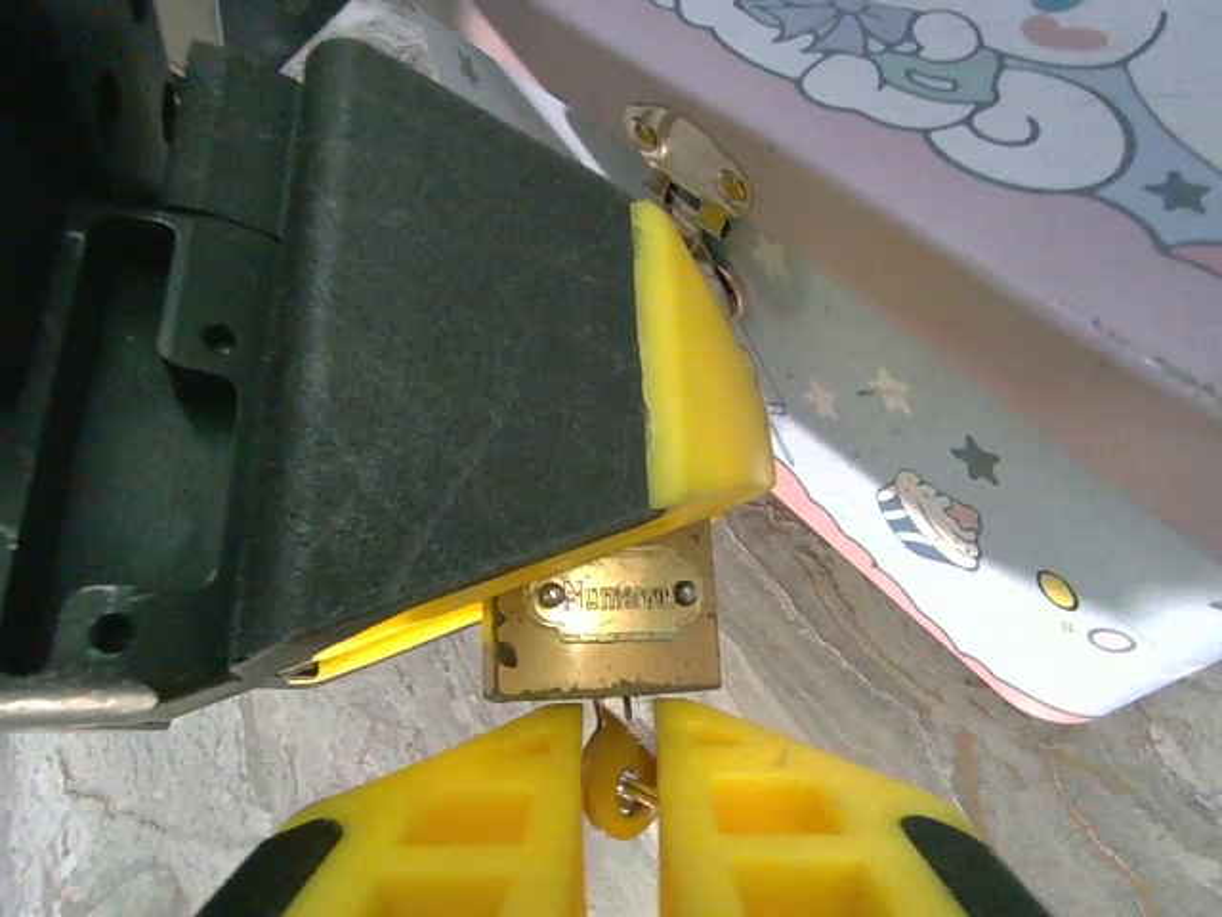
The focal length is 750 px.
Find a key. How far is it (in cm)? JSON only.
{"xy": [611, 780], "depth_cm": 8.8}
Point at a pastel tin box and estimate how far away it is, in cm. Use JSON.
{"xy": [955, 287], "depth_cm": 7.7}
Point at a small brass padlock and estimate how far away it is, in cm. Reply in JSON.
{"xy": [602, 621], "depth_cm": 9.1}
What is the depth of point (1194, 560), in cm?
7.9
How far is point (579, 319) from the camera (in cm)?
7.2
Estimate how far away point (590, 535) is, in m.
0.065
